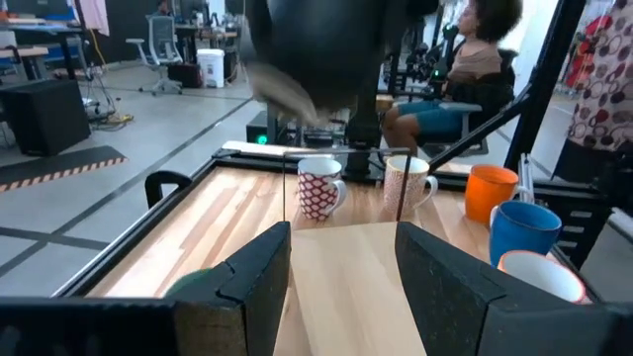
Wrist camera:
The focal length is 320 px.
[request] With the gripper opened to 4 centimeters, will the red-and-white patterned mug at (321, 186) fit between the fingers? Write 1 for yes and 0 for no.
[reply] 0
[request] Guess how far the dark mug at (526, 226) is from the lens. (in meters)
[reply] 0.466 meters
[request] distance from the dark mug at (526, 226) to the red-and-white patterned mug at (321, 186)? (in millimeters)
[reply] 331 millimeters
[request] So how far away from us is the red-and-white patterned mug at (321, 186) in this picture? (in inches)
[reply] 23.5 inches
